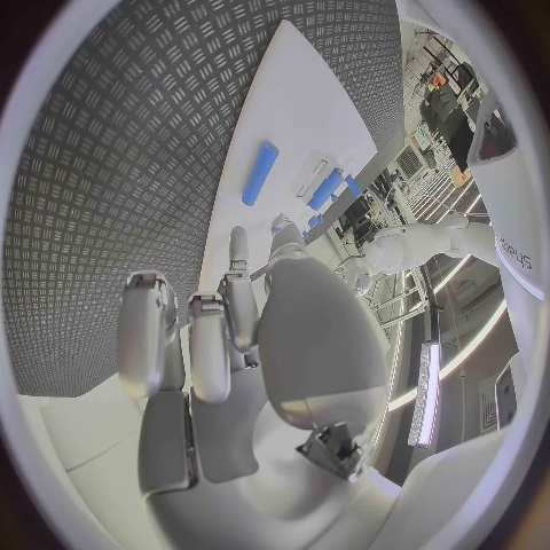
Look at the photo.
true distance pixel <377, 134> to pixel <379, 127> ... 0.7 inches
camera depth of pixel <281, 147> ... 4.8 inches
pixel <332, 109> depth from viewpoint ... 4.4 inches
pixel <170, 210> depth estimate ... 4.0 inches
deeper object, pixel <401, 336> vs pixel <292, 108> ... pixel <401, 336>
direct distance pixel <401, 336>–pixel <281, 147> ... 100.9 inches
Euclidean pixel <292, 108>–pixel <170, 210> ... 4.5 inches
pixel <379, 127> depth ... 7.4 inches
